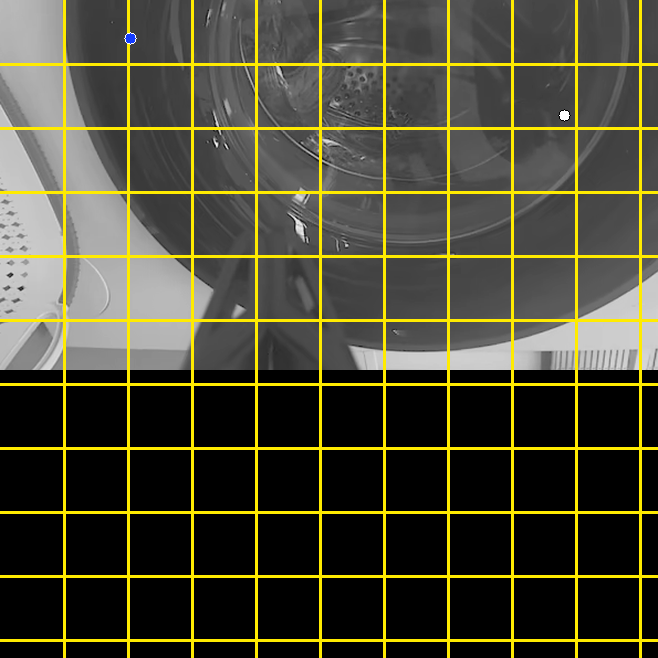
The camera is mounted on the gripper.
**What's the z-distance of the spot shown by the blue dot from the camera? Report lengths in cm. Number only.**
35.2

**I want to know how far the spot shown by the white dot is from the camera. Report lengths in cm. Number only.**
39.0

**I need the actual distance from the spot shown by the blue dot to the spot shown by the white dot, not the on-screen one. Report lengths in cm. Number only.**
30.7

